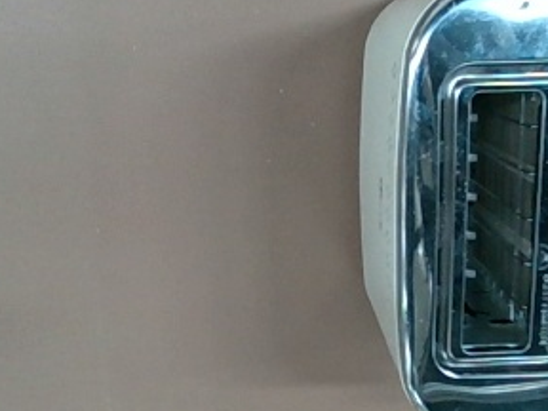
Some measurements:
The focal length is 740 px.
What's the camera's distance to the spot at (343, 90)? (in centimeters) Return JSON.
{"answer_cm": 53.9}
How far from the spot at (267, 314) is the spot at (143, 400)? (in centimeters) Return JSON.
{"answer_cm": 12.5}
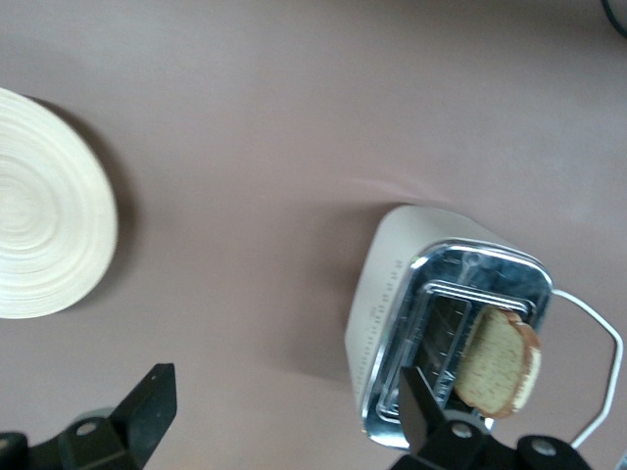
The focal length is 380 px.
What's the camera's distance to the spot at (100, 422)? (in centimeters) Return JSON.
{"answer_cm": 10.8}
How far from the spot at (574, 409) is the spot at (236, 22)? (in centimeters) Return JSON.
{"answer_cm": 78.2}
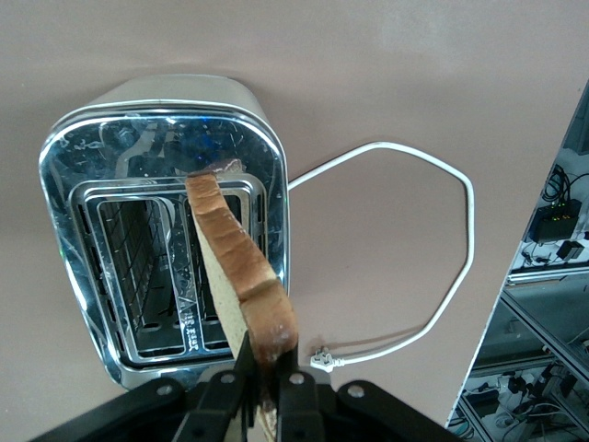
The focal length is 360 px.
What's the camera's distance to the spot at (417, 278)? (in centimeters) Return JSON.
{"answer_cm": 54.8}
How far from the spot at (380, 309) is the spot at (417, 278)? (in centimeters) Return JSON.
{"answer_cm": 7.6}
